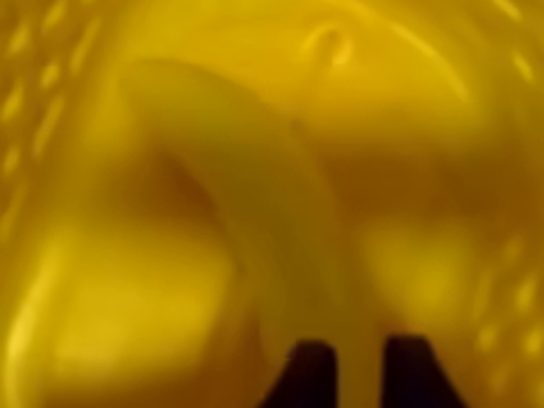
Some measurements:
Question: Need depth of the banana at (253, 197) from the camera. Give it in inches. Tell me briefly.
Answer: Looks like 10.6 in.

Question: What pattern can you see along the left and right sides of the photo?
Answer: There are rows of small, bright, slanted oval shapes on a yellow surface.

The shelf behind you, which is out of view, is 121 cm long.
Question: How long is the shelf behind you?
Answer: The shelf behind you is 121 cm long.

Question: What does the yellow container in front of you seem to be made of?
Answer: It seems to be made of shiny plastic.

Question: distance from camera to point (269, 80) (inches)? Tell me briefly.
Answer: 10.8 in or so.

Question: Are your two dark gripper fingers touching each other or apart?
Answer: Slightly apart

